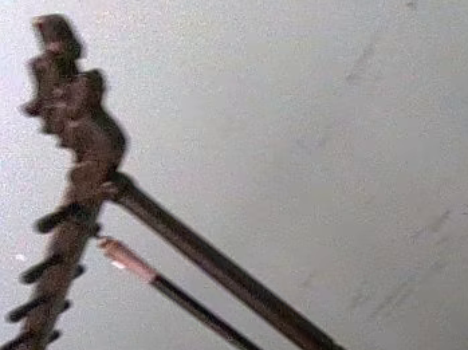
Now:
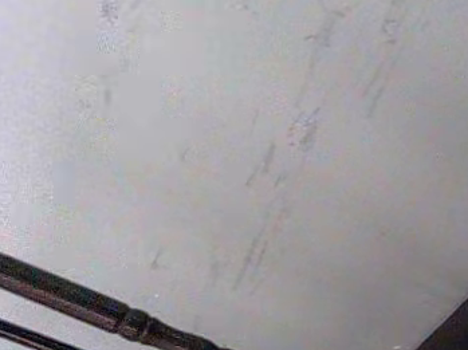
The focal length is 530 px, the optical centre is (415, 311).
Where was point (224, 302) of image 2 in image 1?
[354, 330]
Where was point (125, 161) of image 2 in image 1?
[316, 195]
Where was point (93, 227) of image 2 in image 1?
[266, 241]
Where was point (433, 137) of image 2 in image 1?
out of view
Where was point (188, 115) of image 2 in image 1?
[385, 171]
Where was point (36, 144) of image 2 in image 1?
[249, 166]
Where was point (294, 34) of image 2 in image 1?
out of view
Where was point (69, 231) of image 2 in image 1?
[245, 240]
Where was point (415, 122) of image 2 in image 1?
out of view
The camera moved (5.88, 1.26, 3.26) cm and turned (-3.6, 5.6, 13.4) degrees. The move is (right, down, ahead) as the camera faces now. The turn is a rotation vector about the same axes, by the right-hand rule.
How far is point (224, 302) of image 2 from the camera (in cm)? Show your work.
In image 1: (354, 330)
Lens distortion: small
Without the rotation = (354, 330) rotated by (3.6, -5.6, -13.4) degrees = (304, 317)
Parallax in x = 304 − 224 = 80 px
Pixels from centre = 304 − 415 = -111 px
Depth = (focal length × move right − pixels from centre × move ahead) / parallax = (530 × 5.88 − (-111) × 3.26) / 80 = (3116.4 − (-361.86)) / 80 = 3478.26 / 80 = 43.5 cm
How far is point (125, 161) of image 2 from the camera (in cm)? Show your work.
In image 1: (316, 195)
Lens distortion: small
Without the rotation = (316, 195) rotated by (3.6, -5.6, -13.4) degrees = (230, 190)
Parallax in x = 230 − 125 = 105 px
Pixels from centre = 230 − 415 = -185 px
Depth = (focal length × move right − pixels from centre × move ahead) / parallax = (530 × 5.88 − (-185) × 3.26) / 105 = (3116.4 − (-603.1)) / 105 = 3719.5 / 105 = 35.4 cm
